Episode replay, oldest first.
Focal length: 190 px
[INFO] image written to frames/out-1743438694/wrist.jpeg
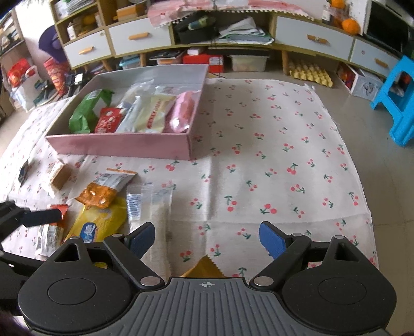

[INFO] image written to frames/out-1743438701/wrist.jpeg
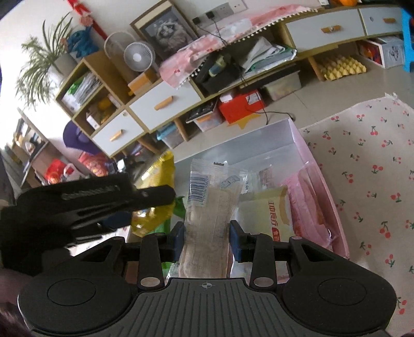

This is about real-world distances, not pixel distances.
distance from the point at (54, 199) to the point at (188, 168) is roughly 9.0in
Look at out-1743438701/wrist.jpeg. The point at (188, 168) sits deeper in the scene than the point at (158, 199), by 5.6in.
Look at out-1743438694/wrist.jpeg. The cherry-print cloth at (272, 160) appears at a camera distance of 9.1in.
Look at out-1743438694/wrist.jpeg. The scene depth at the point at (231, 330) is 1.4in.
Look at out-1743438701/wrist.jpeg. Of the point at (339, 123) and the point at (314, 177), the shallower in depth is the point at (314, 177).
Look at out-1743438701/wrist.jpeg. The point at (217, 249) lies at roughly 4.9in from the camera.
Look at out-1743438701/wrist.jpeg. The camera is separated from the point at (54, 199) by 3.5in.
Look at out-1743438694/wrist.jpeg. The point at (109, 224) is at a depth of 7.0in.
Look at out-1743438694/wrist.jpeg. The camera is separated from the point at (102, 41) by 31.5in.
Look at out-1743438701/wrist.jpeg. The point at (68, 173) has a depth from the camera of 54.7in.
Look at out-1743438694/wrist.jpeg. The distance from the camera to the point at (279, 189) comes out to 8.2in.
